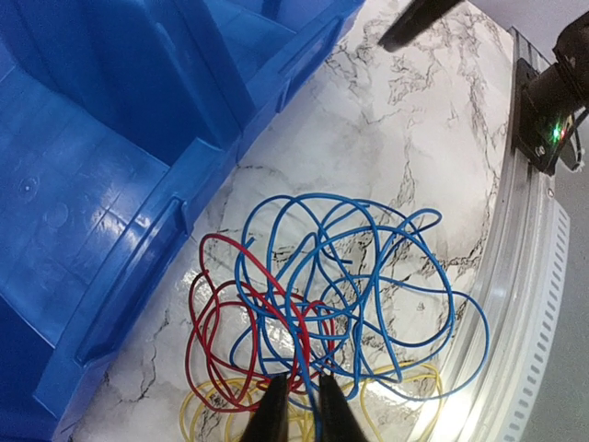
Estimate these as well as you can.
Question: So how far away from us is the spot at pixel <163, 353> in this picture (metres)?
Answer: about 0.143 metres

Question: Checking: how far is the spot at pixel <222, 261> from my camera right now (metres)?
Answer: about 0.164 metres

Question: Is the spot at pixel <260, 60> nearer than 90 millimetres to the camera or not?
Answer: no

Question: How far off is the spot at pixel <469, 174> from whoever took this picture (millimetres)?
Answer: about 226 millimetres

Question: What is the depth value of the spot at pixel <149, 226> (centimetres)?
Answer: about 10.7 centimetres

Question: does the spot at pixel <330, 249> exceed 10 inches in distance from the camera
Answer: no

